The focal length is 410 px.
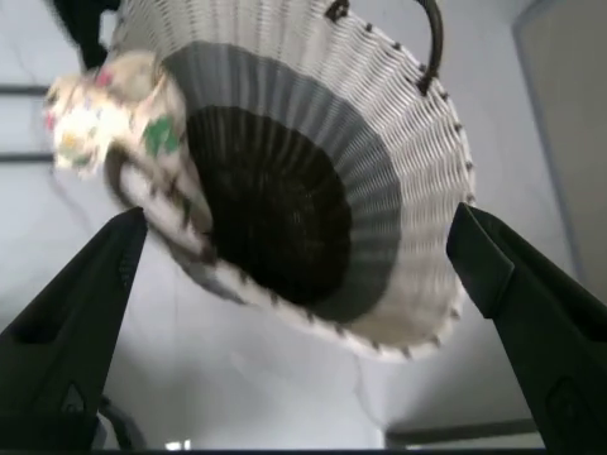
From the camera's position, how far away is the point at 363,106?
57.6cm

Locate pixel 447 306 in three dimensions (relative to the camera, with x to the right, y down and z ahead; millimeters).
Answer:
(149, 83, 447)

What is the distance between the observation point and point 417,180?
1.797 ft

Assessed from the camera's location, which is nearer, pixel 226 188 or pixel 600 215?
pixel 226 188

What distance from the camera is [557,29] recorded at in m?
1.094

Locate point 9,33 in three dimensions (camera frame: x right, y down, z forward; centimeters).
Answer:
(-59.7, -39.5, 77.8)

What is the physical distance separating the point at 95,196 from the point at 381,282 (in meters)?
0.559

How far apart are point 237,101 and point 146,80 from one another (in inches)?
14.65

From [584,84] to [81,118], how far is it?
1131mm

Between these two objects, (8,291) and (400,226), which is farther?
(8,291)

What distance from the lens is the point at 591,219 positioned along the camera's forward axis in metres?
1.034

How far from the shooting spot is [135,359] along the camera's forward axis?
73.1 cm

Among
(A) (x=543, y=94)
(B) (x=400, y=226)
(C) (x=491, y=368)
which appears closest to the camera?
(B) (x=400, y=226)

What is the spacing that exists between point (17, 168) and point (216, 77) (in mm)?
434

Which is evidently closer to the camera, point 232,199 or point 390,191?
point 390,191

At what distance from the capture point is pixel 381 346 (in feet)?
1.341

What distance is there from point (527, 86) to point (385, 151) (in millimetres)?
800

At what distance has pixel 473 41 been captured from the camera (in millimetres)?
1153

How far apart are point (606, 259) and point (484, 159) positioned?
1.163 ft

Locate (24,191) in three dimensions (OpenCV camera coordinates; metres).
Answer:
(-0.527, -0.068, 0.730)

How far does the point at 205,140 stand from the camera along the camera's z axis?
0.764 m

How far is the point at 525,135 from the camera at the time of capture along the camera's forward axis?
1126 millimetres

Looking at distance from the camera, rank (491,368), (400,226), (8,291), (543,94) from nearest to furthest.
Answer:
(400,226) → (8,291) → (491,368) → (543,94)
